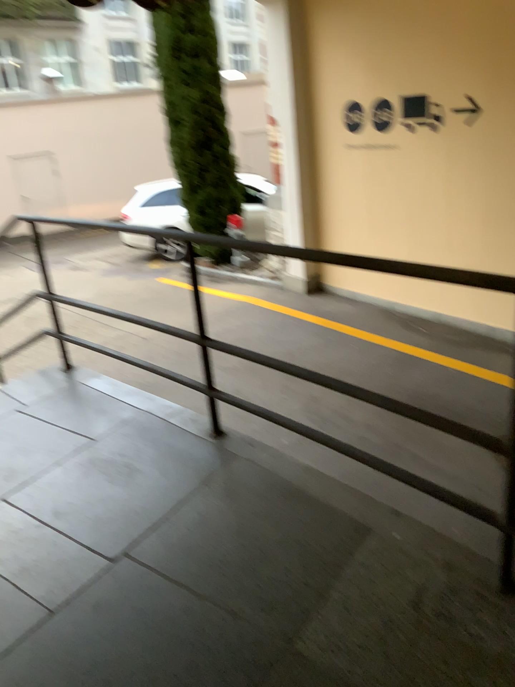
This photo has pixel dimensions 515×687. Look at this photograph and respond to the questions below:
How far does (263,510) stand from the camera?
2.10m

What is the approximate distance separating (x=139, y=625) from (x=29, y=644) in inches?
12.5

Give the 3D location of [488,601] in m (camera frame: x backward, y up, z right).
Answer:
(-1.62, -0.76, 0.66)

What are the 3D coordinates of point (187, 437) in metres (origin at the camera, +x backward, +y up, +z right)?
(-2.60, -0.46, -0.31)

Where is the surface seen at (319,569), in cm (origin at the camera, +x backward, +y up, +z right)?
(-181, -74, 20)

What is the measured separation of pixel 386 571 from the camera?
5.79 ft

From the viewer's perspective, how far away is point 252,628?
162 cm

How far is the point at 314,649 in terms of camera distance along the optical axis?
154 centimetres

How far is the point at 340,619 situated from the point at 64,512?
1142 mm

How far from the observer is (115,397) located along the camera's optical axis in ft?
10.0

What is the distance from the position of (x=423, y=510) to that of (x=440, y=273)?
2072mm

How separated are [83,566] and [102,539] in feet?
0.42

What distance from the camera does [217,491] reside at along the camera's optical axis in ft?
7.32

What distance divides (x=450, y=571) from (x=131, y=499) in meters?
1.19

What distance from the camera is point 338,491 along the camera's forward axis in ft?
7.21

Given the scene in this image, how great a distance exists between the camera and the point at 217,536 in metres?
1.99

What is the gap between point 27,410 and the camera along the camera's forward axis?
9.84 feet
